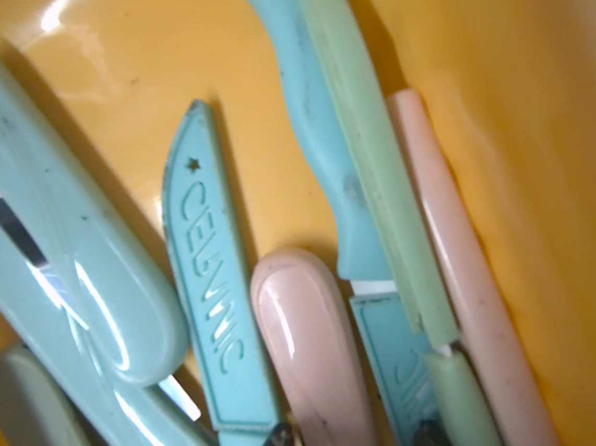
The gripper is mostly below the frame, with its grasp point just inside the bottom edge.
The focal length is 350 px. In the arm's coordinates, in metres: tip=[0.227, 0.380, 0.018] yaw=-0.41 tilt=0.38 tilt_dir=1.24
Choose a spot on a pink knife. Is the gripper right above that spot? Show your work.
Pink knife: pixel (298, 307)
Where the gripper would land: (346, 445)
Offset right in the image ≈ -0.012 m
Offset up in the image ≈ 0.037 m
Image right, in the arm's axes = (cos(yaw), sin(yaw)) = (cos(-0.41), sin(-0.41)) = (0.917, -0.399)
Image up, in the arm's axes = (-sin(yaw), cos(yaw)) = (0.399, 0.917)
Move = offset right × image right + offset up × image up = -0.012 × (0.917, -0.399) + 0.037 × (0.399, 0.917) = (0.004, 0.039) m
Target = tip + move = (0.227, 0.380) + (0.004, 0.039) = (0.231, 0.419) m
Length of the move = √(0.004² + 0.039²) = 0.039 m
Lined up (within 0.02 m)? 0.039 ≥ 0.02, so no
